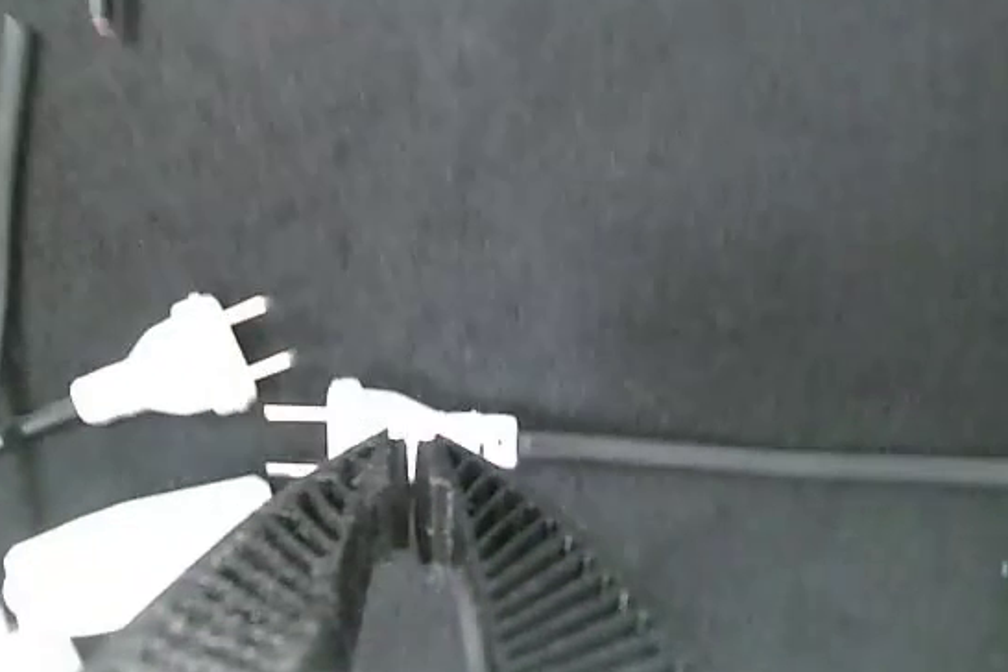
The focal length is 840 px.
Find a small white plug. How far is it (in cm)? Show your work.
Location: (187, 368)
Edge pixels: (177, 302), (185, 415)
Span in pixels = sqrt((185 - 177)^2 + (415 - 302)^2) = 113 px
Actual span: about 2.5 cm
Depth = focal length * actual span / span in pixels = 840 * 2.5 / 113 = 18.6 cm
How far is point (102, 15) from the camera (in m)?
0.181
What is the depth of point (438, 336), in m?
0.178
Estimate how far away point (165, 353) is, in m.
0.180
